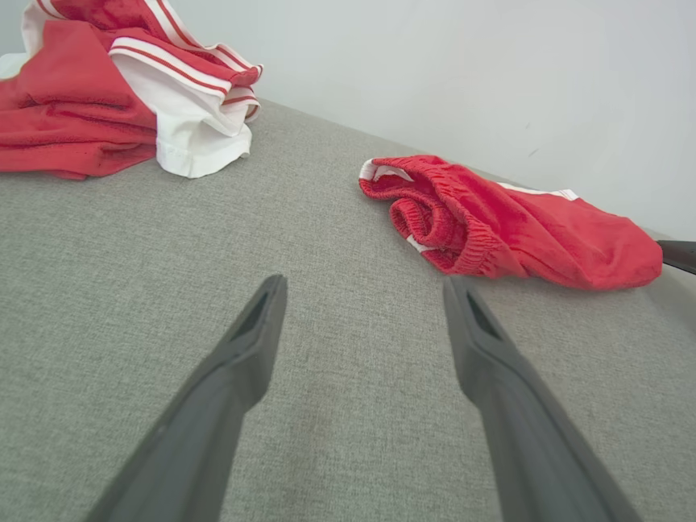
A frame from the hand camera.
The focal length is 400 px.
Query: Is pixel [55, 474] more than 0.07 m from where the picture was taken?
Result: Yes
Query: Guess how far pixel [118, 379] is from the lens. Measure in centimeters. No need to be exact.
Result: Approx. 17 cm
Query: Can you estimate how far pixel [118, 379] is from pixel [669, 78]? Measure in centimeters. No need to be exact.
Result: Approx. 75 cm
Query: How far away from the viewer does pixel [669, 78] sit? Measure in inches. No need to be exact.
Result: Approx. 21 in
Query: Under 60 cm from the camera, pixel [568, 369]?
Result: Yes
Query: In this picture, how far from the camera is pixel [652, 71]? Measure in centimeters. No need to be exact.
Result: Approx. 53 cm
